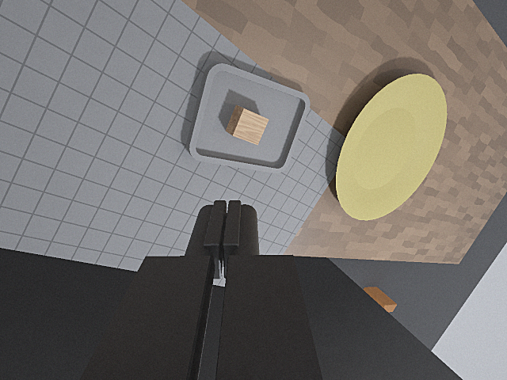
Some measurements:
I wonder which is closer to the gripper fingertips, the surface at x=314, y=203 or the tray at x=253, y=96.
tray
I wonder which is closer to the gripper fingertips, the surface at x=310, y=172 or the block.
block
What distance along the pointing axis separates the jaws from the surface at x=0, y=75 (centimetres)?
15.2
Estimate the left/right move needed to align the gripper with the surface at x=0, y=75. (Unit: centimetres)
left 20.4
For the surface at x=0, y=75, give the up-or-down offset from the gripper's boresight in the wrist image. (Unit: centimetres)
up 5.8
